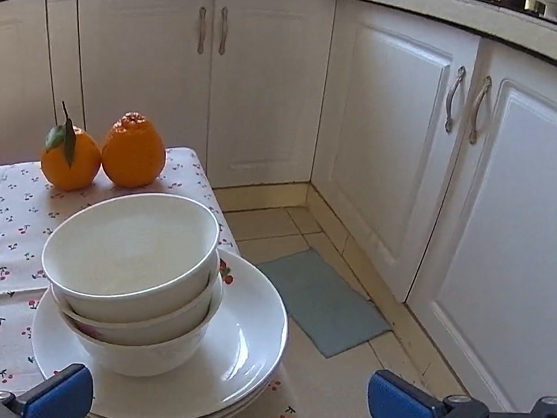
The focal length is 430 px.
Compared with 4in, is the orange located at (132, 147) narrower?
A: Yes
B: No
A
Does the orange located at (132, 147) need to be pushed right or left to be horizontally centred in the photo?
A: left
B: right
B
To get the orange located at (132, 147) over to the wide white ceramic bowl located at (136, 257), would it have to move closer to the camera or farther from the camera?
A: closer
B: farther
A
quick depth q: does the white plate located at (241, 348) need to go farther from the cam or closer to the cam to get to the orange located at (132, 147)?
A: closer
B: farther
B
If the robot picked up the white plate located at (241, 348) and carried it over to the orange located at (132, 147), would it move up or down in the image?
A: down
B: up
B
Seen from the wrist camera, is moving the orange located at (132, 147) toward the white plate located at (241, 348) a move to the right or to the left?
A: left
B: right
B
